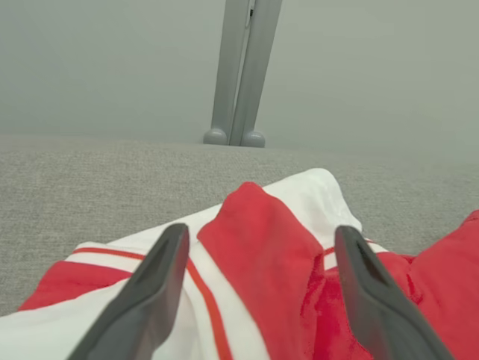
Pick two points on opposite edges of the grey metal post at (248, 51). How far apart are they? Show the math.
True size ~ 7.7 cm
Edge pixels: (220, 47), (270, 55)
Size in the image = sqrt((270 - 220)**2 + (55 - 47)**2) = 51 px
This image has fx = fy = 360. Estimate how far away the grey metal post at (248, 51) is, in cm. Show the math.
Depth = focal length * true size / size in the image = 360 * 7.7 / 51 = 54.4 cm
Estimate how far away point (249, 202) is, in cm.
17.4
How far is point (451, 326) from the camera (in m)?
0.165
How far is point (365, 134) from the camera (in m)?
0.676
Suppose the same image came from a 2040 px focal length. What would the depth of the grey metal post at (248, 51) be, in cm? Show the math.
Depth = focal length * true size / size in the image = 2040 * 7.7 / 51 = 308.0 cm
